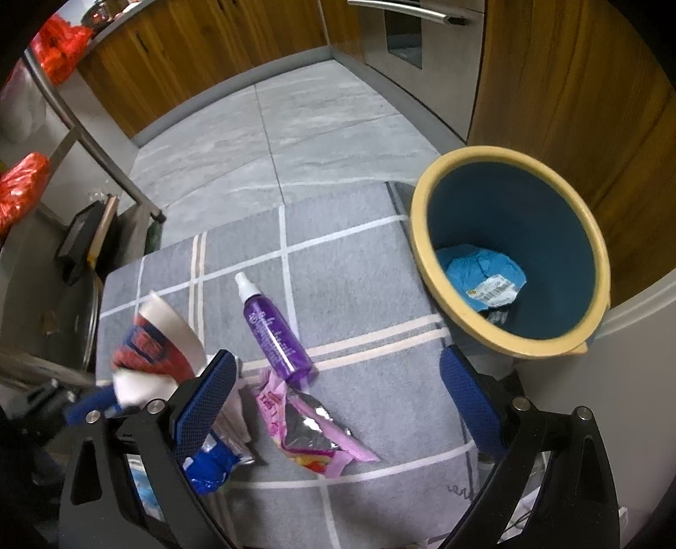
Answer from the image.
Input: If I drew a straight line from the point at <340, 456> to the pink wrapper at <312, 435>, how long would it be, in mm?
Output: about 29 millimeters
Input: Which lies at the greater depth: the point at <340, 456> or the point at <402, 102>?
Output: the point at <402, 102>
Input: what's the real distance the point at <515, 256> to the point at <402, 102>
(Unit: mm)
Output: about 596 millimeters
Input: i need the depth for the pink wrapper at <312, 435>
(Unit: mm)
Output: about 166 millimeters
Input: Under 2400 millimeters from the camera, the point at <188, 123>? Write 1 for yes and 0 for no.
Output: 1
